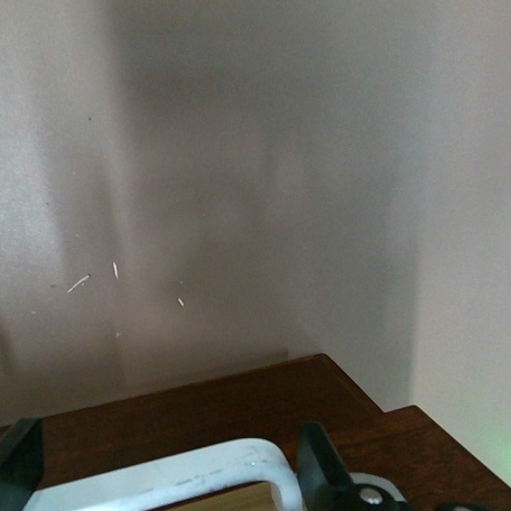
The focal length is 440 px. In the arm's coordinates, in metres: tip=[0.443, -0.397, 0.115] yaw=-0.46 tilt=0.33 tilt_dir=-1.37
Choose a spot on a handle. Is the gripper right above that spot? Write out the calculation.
Handle: at (172, 488)
Going straight down, the gripper lands at: (170, 432)
Offset right in the picture ≈ -0.004 m
Offset up in the picture ≈ 0.005 m, after correcting for the viewing angle (in raw pixels, the point is below the landing spot)
Picture right, in the arm's axes = (cos(yaw), sin(yaw)) = (cos(-0.46), sin(-0.46)) = (0.896, -0.444)
Picture up, in the arm's axes = (-sin(yaw), cos(yaw)) = (0.444, 0.896)
Move = offset right · picture right + offset up · picture up = -0.004 · (0.896, -0.444) + 0.005 · (0.444, 0.896) = (-0.001, 0.006) m
New position = tip + move = (0.443, -0.397) + (-0.001, 0.006) = (0.442, -0.391) m
Length of the move = √((-0.001)² + 0.006²) = 0.006 m
Lined up (within 0.02 m)? 0.006 < 0.02, so yes
